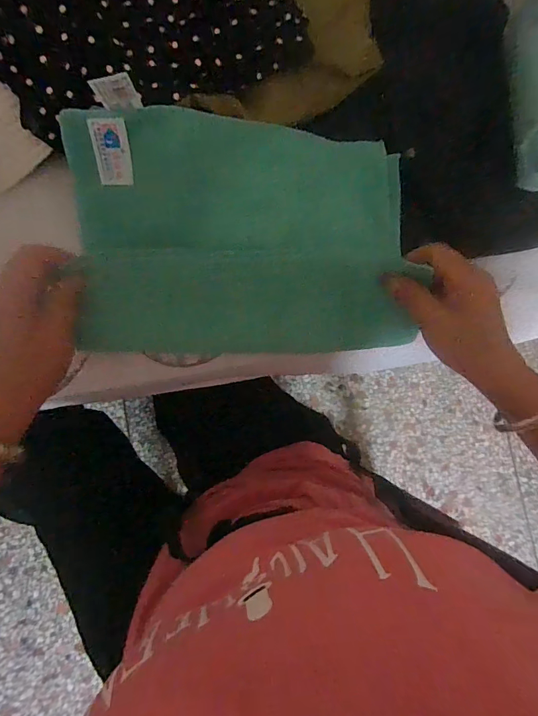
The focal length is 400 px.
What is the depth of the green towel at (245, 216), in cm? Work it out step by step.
Opposite edges: (82, 268), (430, 270)
Actual size: about 32.8 cm
Size in pixels = sqrt((430 - 82)^2 + (270 - 268)^2) = 348 px
Depth = focal length * actual size / size in pixels = 400 * 32.8 / 348 = 37.7 cm
